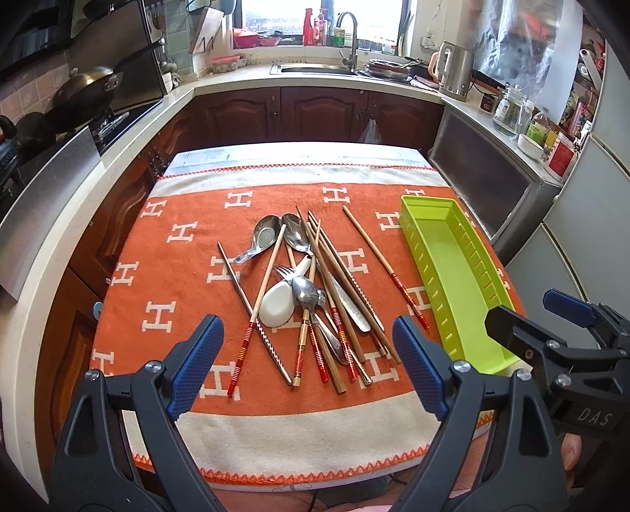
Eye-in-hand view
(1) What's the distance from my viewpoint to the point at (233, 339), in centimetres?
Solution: Around 26 centimetres.
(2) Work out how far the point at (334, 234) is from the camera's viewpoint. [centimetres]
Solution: Around 37 centimetres.
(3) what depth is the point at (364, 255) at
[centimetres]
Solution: Around 35 centimetres.
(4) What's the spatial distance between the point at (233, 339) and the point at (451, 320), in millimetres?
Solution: Around 255 millimetres.
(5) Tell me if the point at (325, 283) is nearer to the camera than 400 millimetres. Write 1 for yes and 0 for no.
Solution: 1
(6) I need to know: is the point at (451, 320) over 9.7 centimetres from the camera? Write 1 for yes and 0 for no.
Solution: 1
